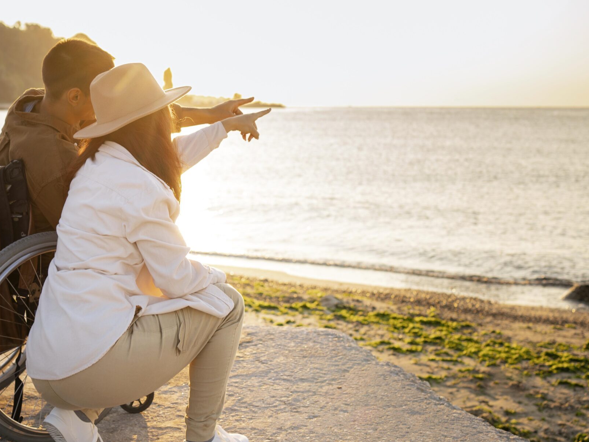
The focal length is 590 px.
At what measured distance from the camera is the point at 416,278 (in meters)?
11.2

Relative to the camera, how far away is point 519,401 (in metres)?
4.64

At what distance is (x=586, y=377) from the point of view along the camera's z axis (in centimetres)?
542

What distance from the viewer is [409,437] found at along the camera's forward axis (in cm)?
274

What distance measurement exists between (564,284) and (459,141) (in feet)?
179

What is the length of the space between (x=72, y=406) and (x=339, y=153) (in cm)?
4654

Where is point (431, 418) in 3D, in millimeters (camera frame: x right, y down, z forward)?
(671, 967, 2948)

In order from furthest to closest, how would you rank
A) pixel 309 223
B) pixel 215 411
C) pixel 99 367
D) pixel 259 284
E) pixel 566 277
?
pixel 309 223 → pixel 566 277 → pixel 259 284 → pixel 215 411 → pixel 99 367

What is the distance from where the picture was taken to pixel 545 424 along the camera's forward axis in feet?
13.9

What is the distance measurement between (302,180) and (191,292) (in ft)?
87.4

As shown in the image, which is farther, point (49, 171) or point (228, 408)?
point (228, 408)

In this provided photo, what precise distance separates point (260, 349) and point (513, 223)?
15745mm

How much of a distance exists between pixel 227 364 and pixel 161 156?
840mm

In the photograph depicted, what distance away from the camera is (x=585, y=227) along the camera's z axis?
57.9ft

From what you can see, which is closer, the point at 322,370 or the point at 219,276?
the point at 219,276

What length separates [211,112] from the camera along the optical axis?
299 cm

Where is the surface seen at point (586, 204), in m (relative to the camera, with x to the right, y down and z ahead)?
(10.95, -0.63, 22.53)

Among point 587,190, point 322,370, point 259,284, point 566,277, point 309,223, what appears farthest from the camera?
point 587,190

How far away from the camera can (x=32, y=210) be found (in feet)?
8.12

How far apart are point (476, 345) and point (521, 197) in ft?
64.4

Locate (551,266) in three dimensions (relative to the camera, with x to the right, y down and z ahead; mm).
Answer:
(5425, 959, 12706)

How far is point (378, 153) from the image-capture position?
156 ft

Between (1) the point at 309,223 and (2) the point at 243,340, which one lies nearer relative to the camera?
(2) the point at 243,340
